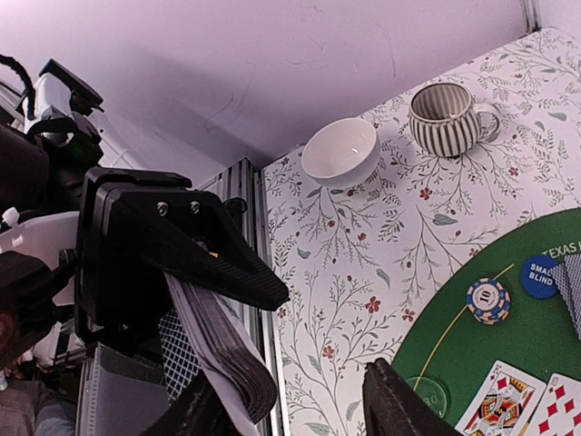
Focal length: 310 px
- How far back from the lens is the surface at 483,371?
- About 0.236 m.
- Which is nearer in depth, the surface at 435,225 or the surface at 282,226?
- The surface at 435,225 is nearer.
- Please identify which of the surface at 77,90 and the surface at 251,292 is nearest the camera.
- The surface at 251,292 is closest.
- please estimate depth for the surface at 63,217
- I'd say 0.119 m.
